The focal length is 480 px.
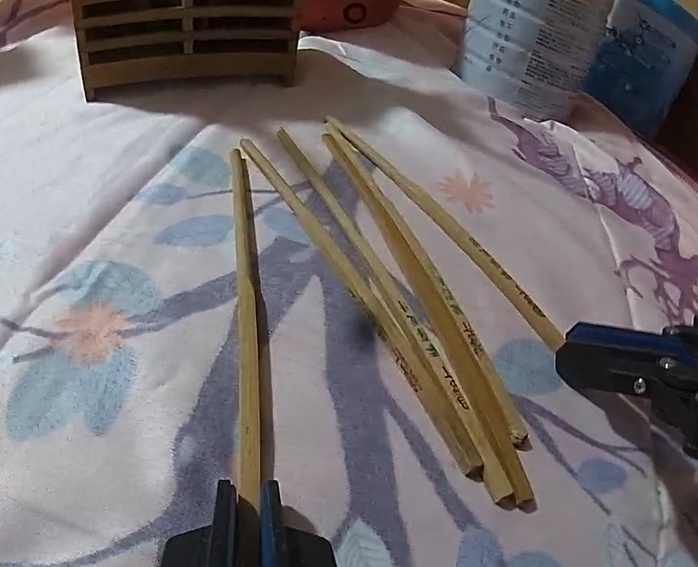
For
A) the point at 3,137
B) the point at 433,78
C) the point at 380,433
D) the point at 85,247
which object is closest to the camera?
the point at 380,433

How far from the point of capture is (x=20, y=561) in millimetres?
87

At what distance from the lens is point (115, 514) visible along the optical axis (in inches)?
4.13

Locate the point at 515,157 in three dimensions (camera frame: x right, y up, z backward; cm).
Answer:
(11.9, 9.1, -31.6)

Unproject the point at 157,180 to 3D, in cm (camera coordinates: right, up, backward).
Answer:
(-8.8, 5.2, -21.0)

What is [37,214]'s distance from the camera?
0.589ft

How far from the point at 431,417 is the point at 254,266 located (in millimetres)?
87

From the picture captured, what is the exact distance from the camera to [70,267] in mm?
162

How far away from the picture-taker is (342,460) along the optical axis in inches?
5.29

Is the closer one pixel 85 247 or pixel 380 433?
pixel 380 433

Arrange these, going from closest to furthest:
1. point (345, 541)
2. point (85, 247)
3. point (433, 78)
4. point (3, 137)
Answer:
point (345, 541) → point (85, 247) → point (3, 137) → point (433, 78)

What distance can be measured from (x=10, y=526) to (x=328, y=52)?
0.403 m

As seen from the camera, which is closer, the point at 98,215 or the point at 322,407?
the point at 322,407

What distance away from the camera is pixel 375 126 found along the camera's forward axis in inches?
11.51

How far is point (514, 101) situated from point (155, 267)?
0.351 metres

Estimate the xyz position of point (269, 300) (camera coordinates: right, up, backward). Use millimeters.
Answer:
(-29, -6, -172)

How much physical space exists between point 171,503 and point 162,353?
51mm

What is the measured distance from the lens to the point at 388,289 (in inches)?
7.33

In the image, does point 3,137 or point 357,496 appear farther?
point 3,137

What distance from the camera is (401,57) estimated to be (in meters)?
0.411

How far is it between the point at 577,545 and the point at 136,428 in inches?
5.89

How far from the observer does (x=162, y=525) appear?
0.351ft

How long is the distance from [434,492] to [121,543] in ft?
0.304
